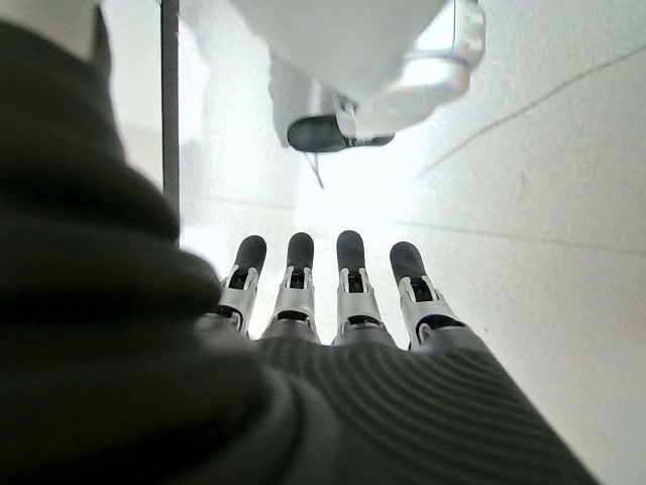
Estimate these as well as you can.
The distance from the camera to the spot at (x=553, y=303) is 0.562 m.
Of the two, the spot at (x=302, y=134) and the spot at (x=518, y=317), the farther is the spot at (x=518, y=317).
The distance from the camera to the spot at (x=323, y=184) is 0.554 m.
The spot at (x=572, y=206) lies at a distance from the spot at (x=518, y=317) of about 0.224 m.
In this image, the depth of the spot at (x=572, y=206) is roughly 0.512 m.
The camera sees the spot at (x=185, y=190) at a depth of 0.574 m.
